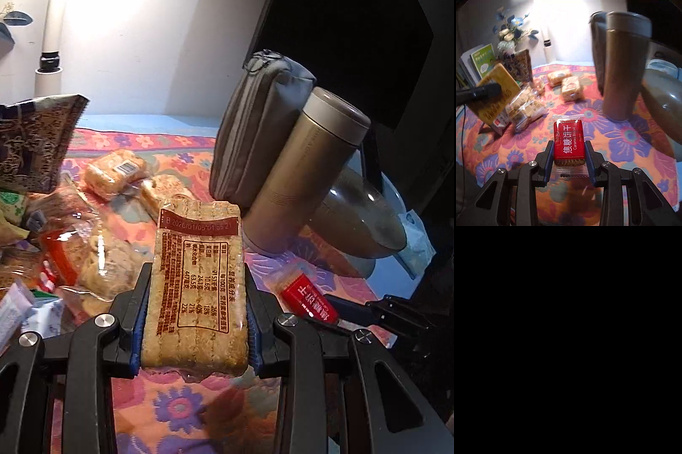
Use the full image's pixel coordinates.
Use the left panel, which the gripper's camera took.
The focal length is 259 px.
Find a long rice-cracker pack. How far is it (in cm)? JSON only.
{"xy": [200, 277], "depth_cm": 9.3}
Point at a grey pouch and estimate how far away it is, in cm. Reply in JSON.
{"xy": [256, 129], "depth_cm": 27.1}
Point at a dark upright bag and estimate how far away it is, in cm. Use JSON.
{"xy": [25, 142], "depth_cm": 18.2}
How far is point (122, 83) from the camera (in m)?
0.476
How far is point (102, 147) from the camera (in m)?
0.374
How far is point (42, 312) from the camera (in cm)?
14.0
